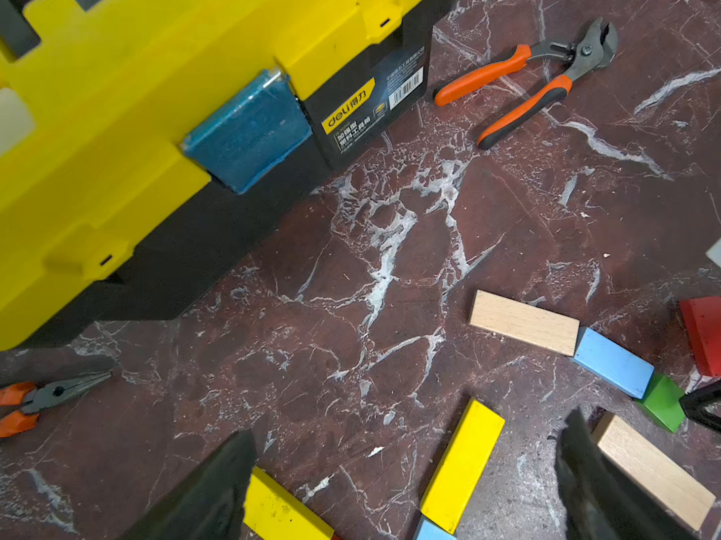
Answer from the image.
### What would you say the width of the light-blue block at pixel (602, 356) is?
2.9 cm

### Distance from camera: which is greater, the big pliers at pixel (589, 54) or the light-blue block at pixel (602, 356)?
The big pliers

### What's the range from the camera to the yellow toolbox at pixel (115, 165)?
16.1 cm

